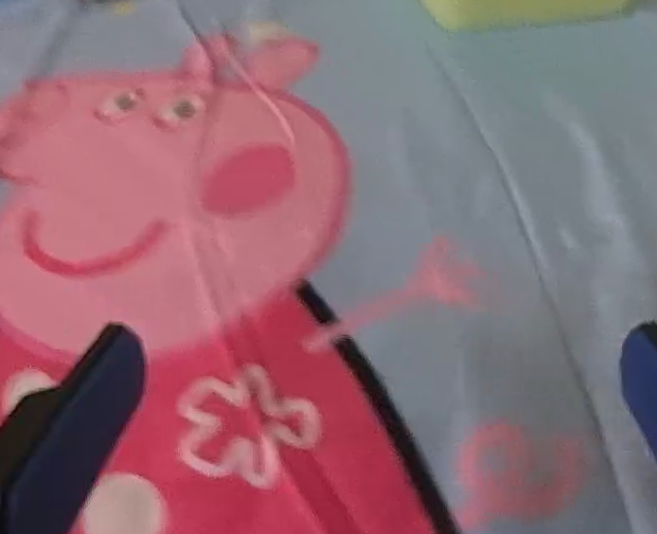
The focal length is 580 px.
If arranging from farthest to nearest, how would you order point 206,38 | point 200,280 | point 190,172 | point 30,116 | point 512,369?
point 206,38 > point 30,116 > point 190,172 > point 200,280 > point 512,369

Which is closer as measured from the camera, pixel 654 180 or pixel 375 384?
pixel 375 384

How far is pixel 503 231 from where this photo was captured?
216mm

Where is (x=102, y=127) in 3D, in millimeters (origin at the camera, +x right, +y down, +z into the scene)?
(-124, -72, 295)

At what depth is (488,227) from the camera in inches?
8.58

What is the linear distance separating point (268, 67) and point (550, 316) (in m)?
0.21

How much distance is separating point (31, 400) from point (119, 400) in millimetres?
21

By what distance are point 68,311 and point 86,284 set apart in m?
0.01

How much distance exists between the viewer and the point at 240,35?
343mm

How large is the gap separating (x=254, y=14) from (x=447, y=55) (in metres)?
0.14

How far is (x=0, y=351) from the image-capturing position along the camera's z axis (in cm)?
20.5

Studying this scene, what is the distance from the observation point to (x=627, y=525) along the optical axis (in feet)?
0.46

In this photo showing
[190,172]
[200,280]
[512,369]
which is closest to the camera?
[512,369]

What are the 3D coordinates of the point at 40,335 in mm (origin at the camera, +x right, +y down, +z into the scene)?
(-112, 30, 209)

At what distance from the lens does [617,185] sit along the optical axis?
22.3 cm

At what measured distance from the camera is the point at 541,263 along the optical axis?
0.20 m

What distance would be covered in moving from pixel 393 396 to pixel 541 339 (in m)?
0.05

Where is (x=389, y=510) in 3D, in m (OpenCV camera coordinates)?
(0.016, 0.070, 0.156)

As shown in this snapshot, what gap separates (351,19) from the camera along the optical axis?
1.123 feet

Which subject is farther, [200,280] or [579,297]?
[200,280]

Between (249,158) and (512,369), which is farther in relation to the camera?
(249,158)

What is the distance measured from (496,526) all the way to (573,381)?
2.14 inches

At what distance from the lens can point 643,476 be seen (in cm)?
15.0
